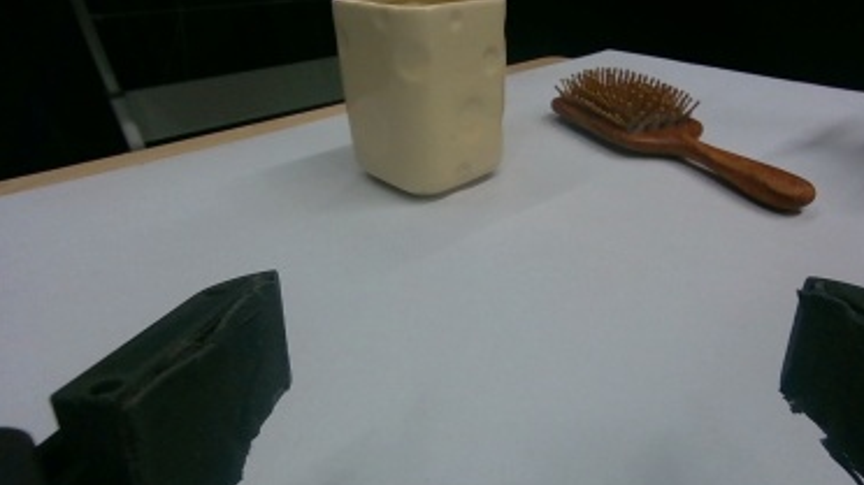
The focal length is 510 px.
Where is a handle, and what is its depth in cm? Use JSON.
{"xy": [769, 186], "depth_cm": 30.5}
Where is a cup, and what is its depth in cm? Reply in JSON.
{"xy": [421, 42], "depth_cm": 26.7}
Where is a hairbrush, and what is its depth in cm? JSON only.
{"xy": [632, 110], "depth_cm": 39.3}
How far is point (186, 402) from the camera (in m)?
0.062
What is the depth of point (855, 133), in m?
0.428
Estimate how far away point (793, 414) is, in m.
0.183
